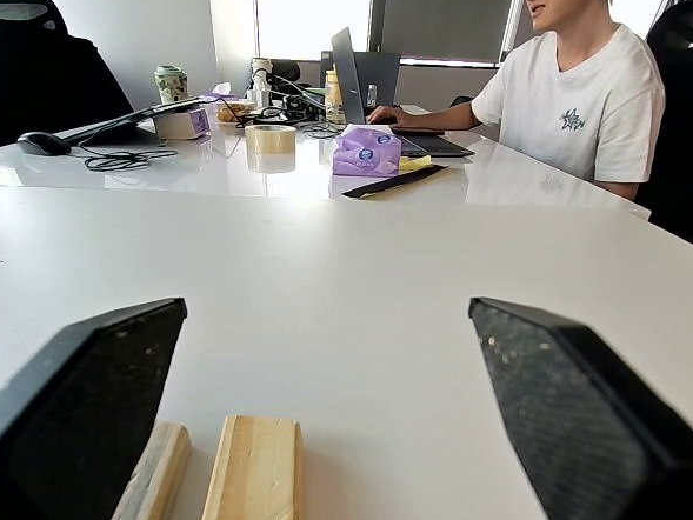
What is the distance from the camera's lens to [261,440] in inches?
5.62

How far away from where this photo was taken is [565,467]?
0.059 m

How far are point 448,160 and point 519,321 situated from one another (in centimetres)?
73.9

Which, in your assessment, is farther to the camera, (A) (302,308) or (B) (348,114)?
(B) (348,114)

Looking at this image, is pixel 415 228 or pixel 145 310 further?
pixel 415 228

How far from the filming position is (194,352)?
0.219 m

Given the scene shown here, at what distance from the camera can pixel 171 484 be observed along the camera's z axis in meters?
0.137

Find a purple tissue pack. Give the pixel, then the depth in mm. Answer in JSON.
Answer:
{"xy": [365, 151], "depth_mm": 595}

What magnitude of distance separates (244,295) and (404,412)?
0.511 ft

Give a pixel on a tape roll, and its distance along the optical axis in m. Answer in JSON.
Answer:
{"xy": [272, 139], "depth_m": 0.735}

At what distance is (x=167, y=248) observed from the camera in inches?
13.64

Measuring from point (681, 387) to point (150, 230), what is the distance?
18.08 inches

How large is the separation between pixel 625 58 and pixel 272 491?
955mm

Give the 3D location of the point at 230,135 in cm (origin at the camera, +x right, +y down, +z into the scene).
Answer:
(-28.2, -29.9, 89.0)

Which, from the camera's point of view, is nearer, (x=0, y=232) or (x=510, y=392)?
(x=510, y=392)

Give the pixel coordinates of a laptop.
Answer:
(359,64)

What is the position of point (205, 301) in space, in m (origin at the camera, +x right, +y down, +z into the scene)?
(-0.108, 0.032, 0.269)

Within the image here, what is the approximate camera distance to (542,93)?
2.758ft

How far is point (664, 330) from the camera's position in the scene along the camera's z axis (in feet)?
0.858

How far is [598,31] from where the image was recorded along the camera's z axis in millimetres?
762
